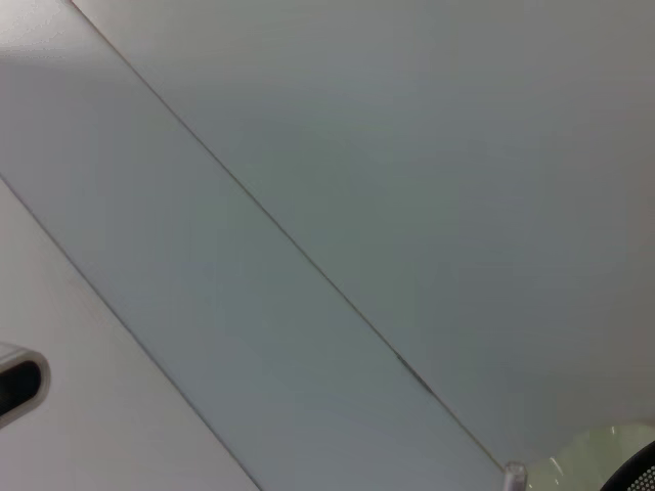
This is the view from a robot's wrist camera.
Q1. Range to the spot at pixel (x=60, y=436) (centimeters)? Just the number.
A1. 77.1

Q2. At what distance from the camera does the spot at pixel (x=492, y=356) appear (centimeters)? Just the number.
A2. 53.5

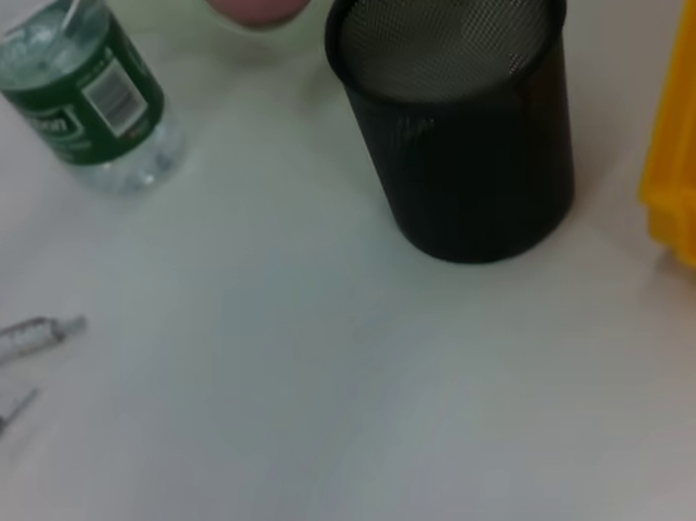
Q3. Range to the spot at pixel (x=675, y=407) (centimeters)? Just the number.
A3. 32.4

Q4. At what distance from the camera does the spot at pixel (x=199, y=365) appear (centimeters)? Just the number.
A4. 38.7

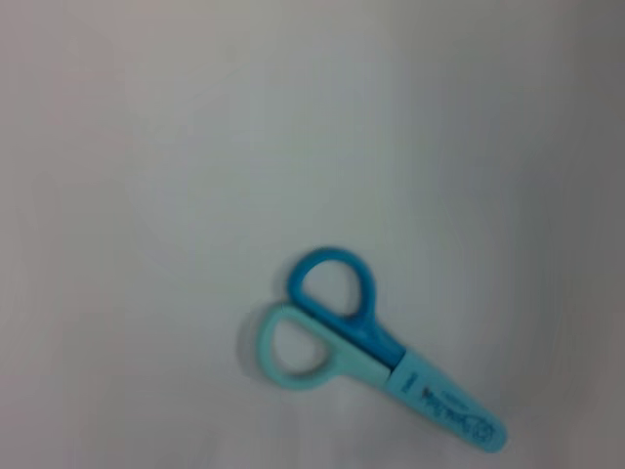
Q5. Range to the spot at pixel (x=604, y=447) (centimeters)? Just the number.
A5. 28.1

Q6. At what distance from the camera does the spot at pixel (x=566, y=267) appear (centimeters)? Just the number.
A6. 25.5

